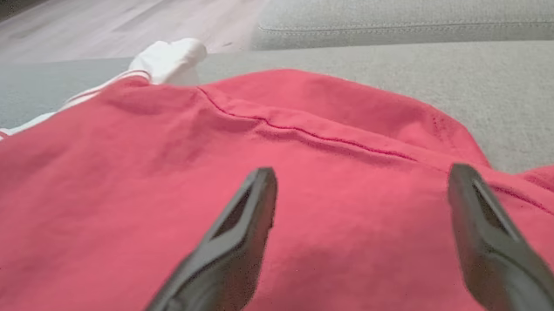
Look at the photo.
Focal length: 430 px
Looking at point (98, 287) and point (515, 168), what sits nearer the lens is point (98, 287).
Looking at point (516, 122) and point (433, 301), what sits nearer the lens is point (433, 301).
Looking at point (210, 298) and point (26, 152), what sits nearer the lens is point (210, 298).
